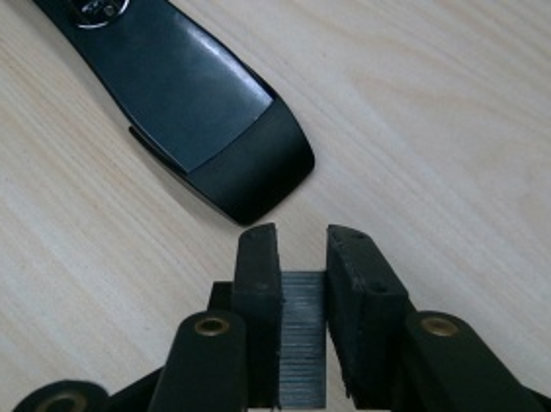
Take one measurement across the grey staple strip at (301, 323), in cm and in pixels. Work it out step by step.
Real span ≈ 2.9 cm
Endpoints: (301, 272), (301, 409)
Span in pixels = 409 − 272 = 137 px
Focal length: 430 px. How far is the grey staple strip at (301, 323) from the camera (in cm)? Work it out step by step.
Distance = focal length × real span / span in pixels = 430 × 2.9 / 137 = 9.1 cm
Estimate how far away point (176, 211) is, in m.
0.164
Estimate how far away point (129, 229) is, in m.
0.164
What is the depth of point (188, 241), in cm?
16.1
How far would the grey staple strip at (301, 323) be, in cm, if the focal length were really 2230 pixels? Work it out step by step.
Distance = focal length × real span / span in pixels = 2230 × 2.9 / 137 = 47.2 cm
